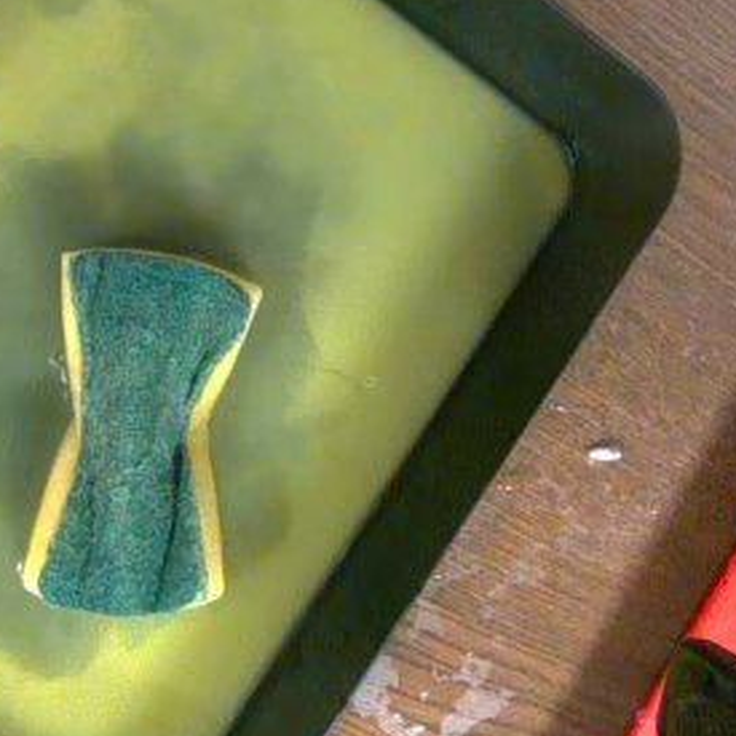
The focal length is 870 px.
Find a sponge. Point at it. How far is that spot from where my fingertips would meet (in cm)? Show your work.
Where the fingertips would meet: at (230, 695), depth ≈ 9.5 cm
Sponge: at (121, 560), depth ≈ 21.6 cm
Ahead = object depth - fingertip depth = 21.6 - 9.5 = 12.1 cm
Right of the fingertips ≈ -2.8 cm
Down from the fingertips ≈ 0.9 cm
Straight-line distance = sqrt(ahead^2 + right^2 + down^2) = sqrt(12.1^2 + (-2.8)^2 + 0.9^2) = 12.5 cm
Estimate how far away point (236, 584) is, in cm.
25.3
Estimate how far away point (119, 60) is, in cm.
23.8
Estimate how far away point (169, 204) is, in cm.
24.3
